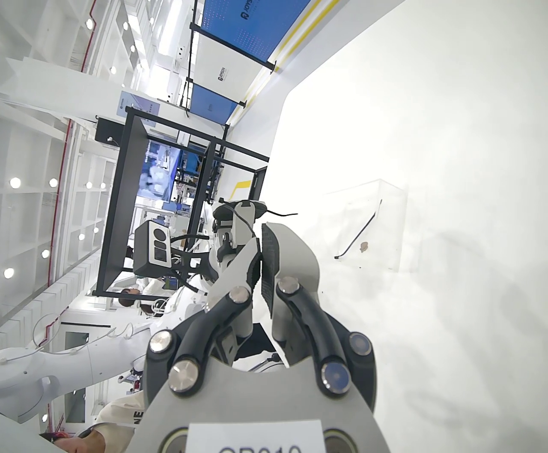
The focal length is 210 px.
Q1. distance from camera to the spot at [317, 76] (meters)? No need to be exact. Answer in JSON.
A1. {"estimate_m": 0.5}

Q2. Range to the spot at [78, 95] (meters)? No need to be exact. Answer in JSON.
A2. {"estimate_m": 2.0}

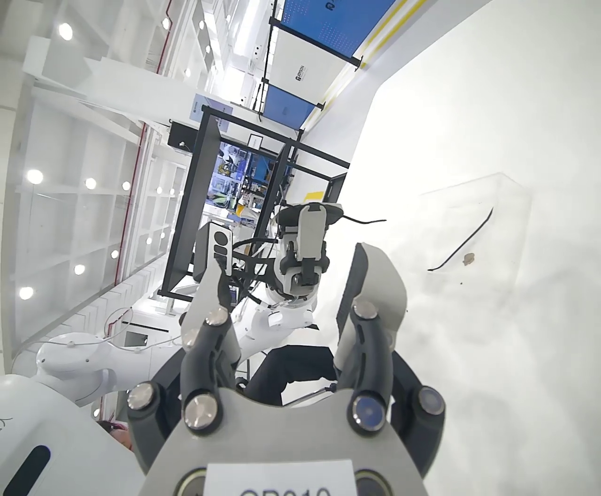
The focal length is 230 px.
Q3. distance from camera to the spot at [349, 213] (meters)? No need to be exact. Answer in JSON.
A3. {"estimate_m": 0.5}

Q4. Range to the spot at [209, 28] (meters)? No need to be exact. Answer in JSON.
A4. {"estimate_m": 3.4}

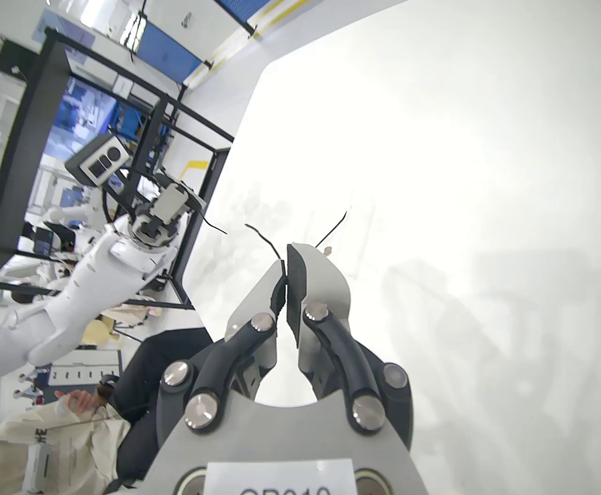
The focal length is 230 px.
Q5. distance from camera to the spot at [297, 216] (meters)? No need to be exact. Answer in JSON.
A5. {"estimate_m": 0.3}

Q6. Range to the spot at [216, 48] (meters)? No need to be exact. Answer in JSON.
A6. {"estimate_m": 2.5}

